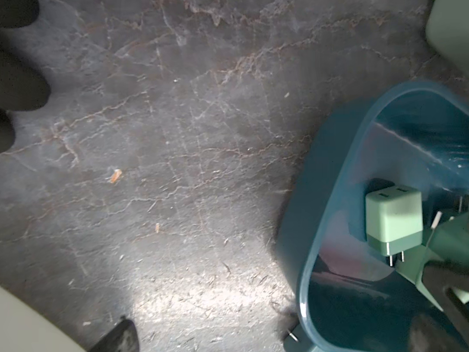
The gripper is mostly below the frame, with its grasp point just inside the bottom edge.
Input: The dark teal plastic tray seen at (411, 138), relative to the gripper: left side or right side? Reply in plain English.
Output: To bring the tool in line with the dark teal plastic tray seen at (411, 138), nudge it right.
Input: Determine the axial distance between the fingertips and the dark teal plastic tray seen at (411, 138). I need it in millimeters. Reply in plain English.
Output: The forward distance from the fingertips along the approach axis to the dark teal plastic tray seen at (411, 138) is 173 millimeters.
